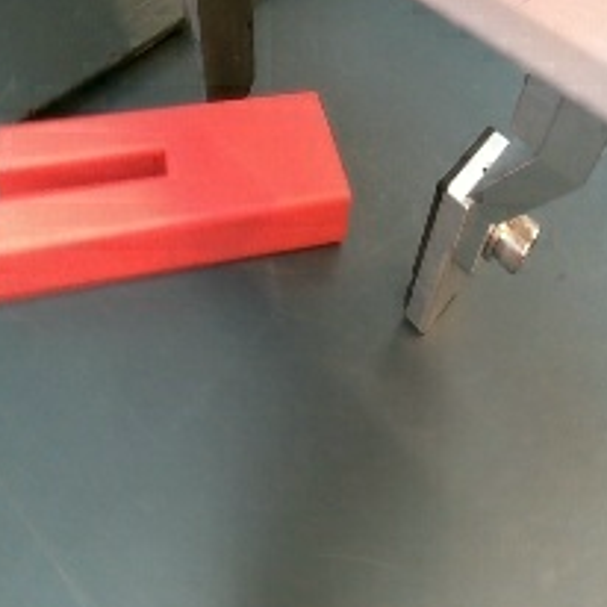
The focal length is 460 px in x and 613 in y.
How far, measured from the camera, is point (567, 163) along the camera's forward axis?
89 mm

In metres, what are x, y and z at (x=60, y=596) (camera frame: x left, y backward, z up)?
(0.049, -0.093, -0.045)

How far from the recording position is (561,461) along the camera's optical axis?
0.116 m

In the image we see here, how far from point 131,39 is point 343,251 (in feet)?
0.340

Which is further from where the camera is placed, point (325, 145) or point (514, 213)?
point (325, 145)

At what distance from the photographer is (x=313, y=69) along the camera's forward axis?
0.187 meters

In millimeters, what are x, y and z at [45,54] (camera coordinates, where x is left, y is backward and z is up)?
(88, -150, 64)

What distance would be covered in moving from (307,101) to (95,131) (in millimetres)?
68

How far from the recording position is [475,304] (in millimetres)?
137

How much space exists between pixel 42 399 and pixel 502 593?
11.1 centimetres

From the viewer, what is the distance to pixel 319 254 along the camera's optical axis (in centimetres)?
14.1

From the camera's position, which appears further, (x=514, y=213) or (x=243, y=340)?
(x=243, y=340)

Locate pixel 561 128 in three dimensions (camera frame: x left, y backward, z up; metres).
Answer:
(-0.049, -0.087, 0.025)

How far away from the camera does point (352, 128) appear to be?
0.171 metres

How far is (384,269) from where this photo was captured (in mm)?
140

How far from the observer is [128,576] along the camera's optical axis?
96mm

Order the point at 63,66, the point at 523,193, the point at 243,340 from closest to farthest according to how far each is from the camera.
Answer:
the point at 523,193
the point at 243,340
the point at 63,66

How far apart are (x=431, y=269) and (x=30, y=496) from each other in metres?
0.103

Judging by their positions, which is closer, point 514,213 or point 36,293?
point 514,213

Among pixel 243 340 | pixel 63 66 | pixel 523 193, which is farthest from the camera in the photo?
pixel 63 66

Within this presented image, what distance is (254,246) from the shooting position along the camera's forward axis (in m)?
0.134

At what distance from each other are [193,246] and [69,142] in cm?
4.5

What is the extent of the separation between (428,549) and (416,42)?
16.4cm
